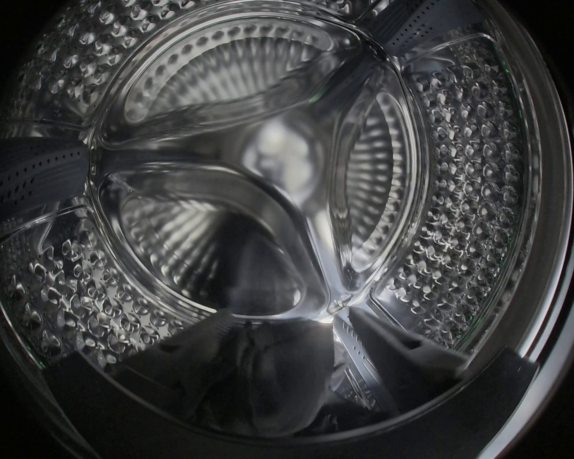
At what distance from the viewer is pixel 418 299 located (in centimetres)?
17.7

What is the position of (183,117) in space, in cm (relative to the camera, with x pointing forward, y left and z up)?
(12.0, 10.7, 11.6)

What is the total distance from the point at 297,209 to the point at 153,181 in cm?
16.4

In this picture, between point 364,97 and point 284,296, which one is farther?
point 284,296

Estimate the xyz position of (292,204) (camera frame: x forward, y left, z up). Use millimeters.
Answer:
(163, -6, 26)

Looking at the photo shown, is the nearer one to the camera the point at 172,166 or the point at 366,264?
the point at 172,166

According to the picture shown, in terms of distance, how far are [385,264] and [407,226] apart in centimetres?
8.0

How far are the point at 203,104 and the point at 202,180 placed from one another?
0.267 ft

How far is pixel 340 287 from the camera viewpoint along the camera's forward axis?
8.97 inches

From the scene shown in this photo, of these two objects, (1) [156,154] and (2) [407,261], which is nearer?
(1) [156,154]

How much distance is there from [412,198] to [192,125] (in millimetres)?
337

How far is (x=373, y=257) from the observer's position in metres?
0.250

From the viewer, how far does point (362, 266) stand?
0.800 feet

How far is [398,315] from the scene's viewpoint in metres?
0.191

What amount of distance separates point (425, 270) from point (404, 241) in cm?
6.7

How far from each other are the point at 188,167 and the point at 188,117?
0.054 m

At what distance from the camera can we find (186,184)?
5.56 inches

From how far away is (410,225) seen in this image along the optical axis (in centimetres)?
23.3

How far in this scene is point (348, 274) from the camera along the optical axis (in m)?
0.230

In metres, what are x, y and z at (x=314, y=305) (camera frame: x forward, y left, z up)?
(0.237, -0.045, -0.125)

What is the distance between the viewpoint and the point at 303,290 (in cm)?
22.5
